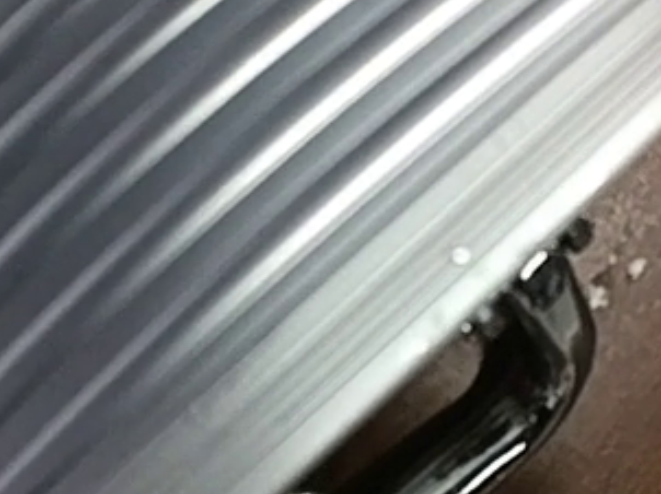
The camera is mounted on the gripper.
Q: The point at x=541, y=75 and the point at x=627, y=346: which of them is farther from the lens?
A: Depth comparison of the point at x=541, y=75 and the point at x=627, y=346: the farther is the point at x=627, y=346.
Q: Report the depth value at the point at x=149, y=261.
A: From the lens, the point at x=149, y=261 is about 4.1 centimeters away.
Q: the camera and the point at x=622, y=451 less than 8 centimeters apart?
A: no
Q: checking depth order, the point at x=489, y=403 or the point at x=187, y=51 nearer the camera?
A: Weighing the point at x=489, y=403 against the point at x=187, y=51 for camera distance, the nearer is the point at x=187, y=51.
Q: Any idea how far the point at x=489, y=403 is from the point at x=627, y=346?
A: The distance separating the point at x=489, y=403 and the point at x=627, y=346 is roughly 2.8 centimeters.
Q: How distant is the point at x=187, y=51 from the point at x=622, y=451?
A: The actual distance between the point at x=622, y=451 and the point at x=187, y=51 is close to 10.4 centimeters.
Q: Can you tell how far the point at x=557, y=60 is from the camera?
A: The point at x=557, y=60 appears at a camera distance of 4.4 centimeters.
